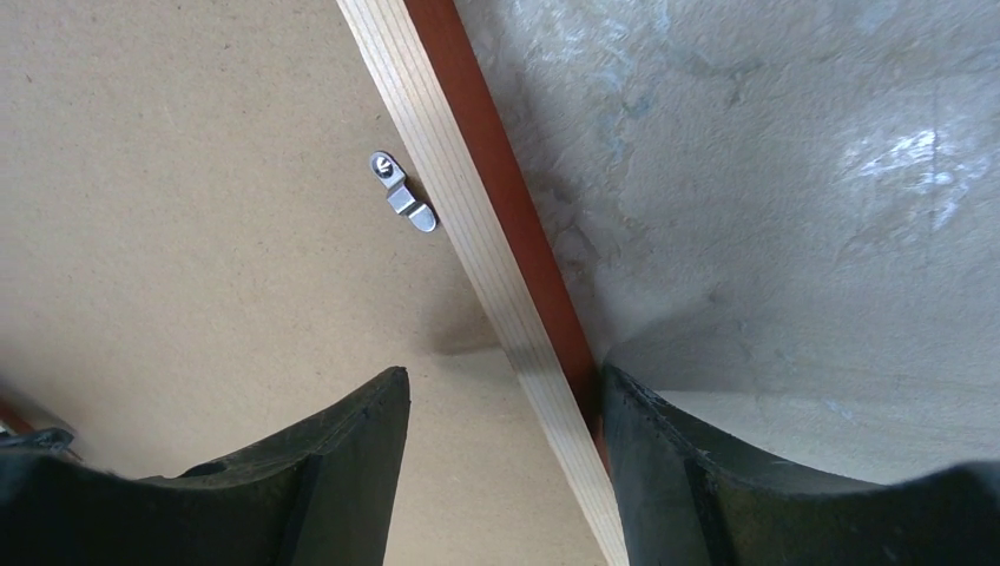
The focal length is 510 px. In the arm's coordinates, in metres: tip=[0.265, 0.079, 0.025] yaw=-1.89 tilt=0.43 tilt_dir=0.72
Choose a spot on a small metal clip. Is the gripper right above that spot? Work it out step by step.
Small metal clip: pixel (387, 170)
Going straight down, the gripper lands at: (515, 358)
Offset right in the picture ~ -0.035 m
Offset up in the picture ~ 0.056 m
Picture right, in the arm's axes = (cos(yaw), sin(yaw)) = (cos(-1.89), sin(-1.89)) = (-0.314, -0.949)
Picture up, in the arm's axes = (-sin(yaw), cos(yaw)) = (0.949, -0.314)
Move = offset right * picture right + offset up * picture up = -0.035 * (-0.314, -0.949) + 0.056 * (0.949, -0.314) = (0.064, 0.016) m
Goal = tip + move = (0.265, 0.079) + (0.064, 0.016) = (0.329, 0.095) m
Distance to move = sqrt(0.064**2 + 0.016**2) = 0.066 m
Lined up (within 0.02 m)? 0.066 >= 0.02, so no
